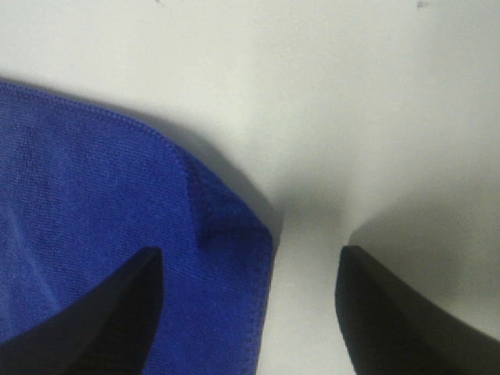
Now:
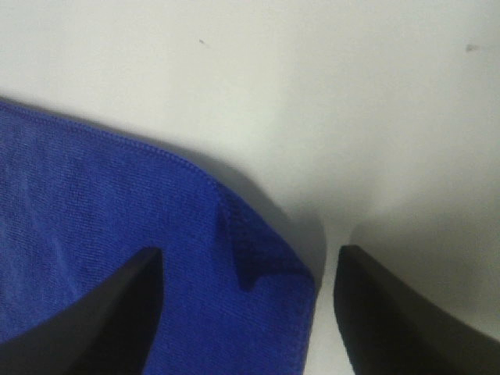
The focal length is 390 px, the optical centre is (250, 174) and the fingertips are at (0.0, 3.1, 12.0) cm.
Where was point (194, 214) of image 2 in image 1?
[153, 180]
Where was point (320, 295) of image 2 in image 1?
[279, 253]
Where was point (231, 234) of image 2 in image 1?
[189, 195]
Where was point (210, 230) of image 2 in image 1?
[170, 194]
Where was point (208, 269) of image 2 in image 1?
[169, 234]
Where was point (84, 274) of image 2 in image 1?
[42, 246]
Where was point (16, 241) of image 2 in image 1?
out of view
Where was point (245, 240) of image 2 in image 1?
[203, 200]
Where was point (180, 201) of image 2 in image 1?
[138, 167]
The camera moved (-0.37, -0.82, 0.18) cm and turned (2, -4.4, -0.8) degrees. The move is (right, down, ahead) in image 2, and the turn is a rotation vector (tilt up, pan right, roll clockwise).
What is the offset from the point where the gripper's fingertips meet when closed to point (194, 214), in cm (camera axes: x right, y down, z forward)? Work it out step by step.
Match in image 1: (153, 180)
Lens distortion: small
With the camera's turn undone = (153, 180) rotated by (-2, 4.4, 0.8) degrees = (184, 192)
Parallax in y = 192 − 214 = -22 px
Pixels from centre = 192 − 174 = 18 px
Depth = (focal length × move down − pixels from centre × move ahead) ÷ parallax = (390 × (-0.82) − 18 × 0.18) ÷ (-22) = (-319.8 − 3.24) ÷ (-22) = -323.04 ÷ (-22) = 14.7 cm
Right of the camera = (x − centre x) × depth ÷ focal length = (194 − 250) × 14.7 ÷ 390 = -2.1 cm
Down from the camera = (y − centre y) × depth ÷ focal length = (214 − 174) × 14.7 ÷ 390 = 1.5 cm
From the fingertips = (right, down, depth) − fingertips = (-2.1, 1.5, 14.7) − (0.0, 3.1, 12.0) = (-2.1, -1.6, 2.7) cm
Is that point where the fingertips would close? no
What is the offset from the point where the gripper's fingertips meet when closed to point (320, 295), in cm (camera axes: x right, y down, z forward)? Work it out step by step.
Match in image 1: (279, 253)
Lens distortion: small
With the camera's turn undone = (279, 253) rotated by (-2, 4.4, 0.8) degrees = (308, 269)
Parallax in y = 269 − 295 = -26 px
Pixels from centre = 269 − 174 = 95 px
Depth = (focal length × move down − pixels from centre × move ahead) ÷ parallax = (390 × (-0.82) − 95 × 0.18) ÷ (-26) = (-319.8 − 17.1) ÷ (-26) = -336.9 ÷ (-26) = 13.0 cm
Right of the camera = (x − centre x) × depth ÷ focal length = (320 − 250) × 13.0 ÷ 390 = 2.3 cm
Down from the camera = (y − centre y) × depth ÷ focal length = (295 − 174) × 13.0 ÷ 390 = 4.0 cm
From the fingertips = (right, down, depth) − fingertips = (2.3, 4.0, 13.0) − (0.0, 3.1, 12.0) = (2.3, 0.9, 1.0) cm
Is that point where the fingertips would close? maybe
